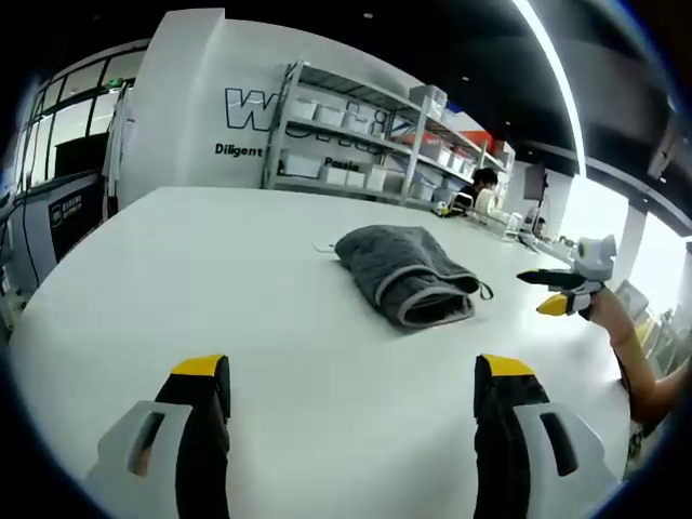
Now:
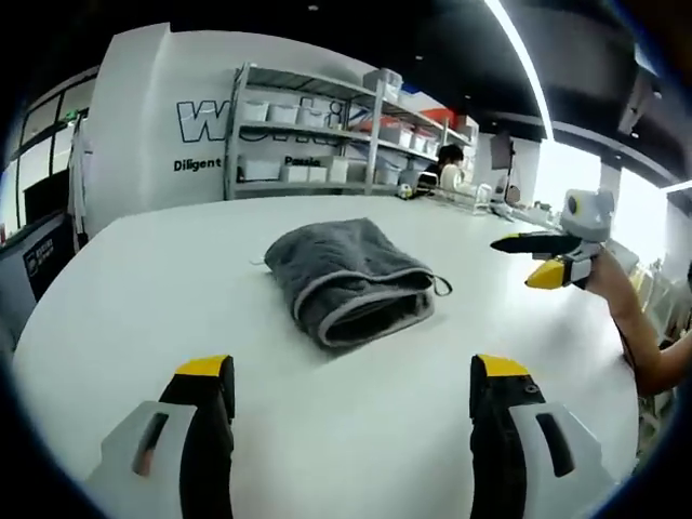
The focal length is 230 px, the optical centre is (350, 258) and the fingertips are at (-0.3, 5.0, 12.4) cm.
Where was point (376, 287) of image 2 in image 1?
[441, 282]
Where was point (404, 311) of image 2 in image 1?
[454, 308]
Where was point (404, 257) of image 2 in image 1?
[457, 264]
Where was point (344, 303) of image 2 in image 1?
[421, 289]
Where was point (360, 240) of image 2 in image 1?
[422, 244]
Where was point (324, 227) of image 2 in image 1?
[395, 229]
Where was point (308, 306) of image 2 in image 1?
[390, 289]
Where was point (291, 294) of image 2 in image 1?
[373, 278]
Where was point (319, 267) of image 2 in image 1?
[403, 259]
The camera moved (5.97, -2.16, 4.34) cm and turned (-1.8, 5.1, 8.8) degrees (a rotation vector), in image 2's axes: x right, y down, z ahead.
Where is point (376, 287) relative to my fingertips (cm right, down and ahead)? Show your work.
Match in image 1: (441, 282)
Lens distortion: too large to triangulate
Depth ≈ 21.2 cm
Right of the camera = (x − centre x) × depth / focal length = (376 − 350) × 21.2 / 230 = 2.4 cm
Down from the camera = (y − centre y) × depth / focal length = (287 − 258) × 21.2 / 230 = 2.7 cm
From the fingertips = (right, down, depth) − fingertips = (2.4, 2.7, 21.2) − (-0.3, 5.0, 12.4) = (2.7, -2.3, 8.8) cm
Between the fingers? no
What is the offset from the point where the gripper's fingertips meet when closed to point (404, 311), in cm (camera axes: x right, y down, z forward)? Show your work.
Match in image 1: (454, 308)
Lens distortion: too large to triangulate
Depth ≈ 24.3 cm
Right of the camera ≈ 6.0 cm
Down from the camera ≈ 5.8 cm
From the fingertips = (right, down, depth) − fingertips = (6.0, 5.8, 24.3) − (-0.3, 5.0, 12.4) = (6.3, 0.8, 11.9) cm
Between the fingers? no
